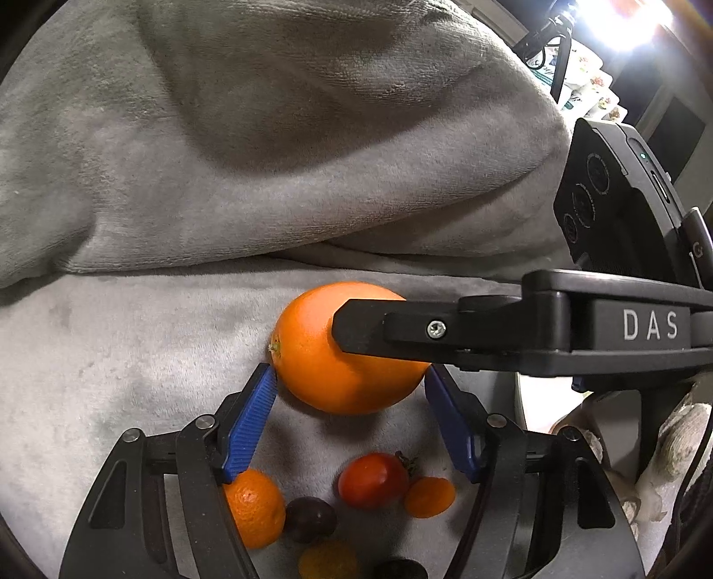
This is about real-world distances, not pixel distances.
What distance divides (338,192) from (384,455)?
13.6 centimetres

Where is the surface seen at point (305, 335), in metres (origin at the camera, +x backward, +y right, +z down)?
(-0.104, -0.017, 0.015)

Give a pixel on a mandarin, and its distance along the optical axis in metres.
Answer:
[256, 508], 0.073 metres

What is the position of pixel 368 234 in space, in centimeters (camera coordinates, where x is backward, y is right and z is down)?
(-19.2, 1.2, -4.4)

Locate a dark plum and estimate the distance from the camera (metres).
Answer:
(309, 519), 0.087 metres

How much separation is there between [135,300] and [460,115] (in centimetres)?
21.8

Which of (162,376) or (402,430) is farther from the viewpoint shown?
(402,430)

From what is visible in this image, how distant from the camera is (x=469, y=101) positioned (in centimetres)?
12.2

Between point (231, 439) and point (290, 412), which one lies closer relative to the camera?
point (231, 439)

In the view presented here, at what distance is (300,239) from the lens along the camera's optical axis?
0.152m

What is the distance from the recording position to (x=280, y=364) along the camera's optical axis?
10.9 centimetres

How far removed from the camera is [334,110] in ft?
0.357

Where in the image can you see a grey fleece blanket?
[133, 356]

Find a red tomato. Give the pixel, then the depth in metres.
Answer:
(372, 480), 0.100 metres

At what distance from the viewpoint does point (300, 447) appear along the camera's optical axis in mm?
118

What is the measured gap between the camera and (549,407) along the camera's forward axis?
203 millimetres

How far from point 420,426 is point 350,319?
0.334ft

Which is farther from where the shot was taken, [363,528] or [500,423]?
[363,528]

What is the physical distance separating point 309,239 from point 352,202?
1.29 inches

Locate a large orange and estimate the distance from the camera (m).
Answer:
[329, 361], 0.101 m

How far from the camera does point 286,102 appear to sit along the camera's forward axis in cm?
10.0

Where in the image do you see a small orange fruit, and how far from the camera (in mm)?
[430,496], 109 mm

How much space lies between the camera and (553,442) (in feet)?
0.195
